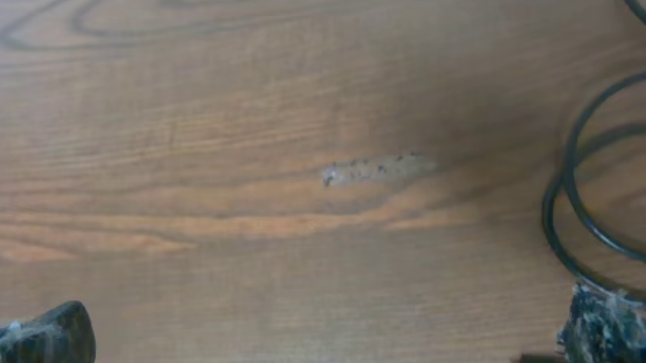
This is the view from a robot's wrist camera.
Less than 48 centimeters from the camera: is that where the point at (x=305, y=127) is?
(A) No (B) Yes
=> B
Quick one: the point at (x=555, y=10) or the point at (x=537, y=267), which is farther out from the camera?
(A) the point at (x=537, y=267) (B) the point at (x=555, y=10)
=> B
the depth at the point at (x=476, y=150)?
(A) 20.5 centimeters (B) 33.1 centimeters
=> B
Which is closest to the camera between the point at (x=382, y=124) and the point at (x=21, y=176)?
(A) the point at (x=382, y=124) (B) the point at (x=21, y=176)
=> A
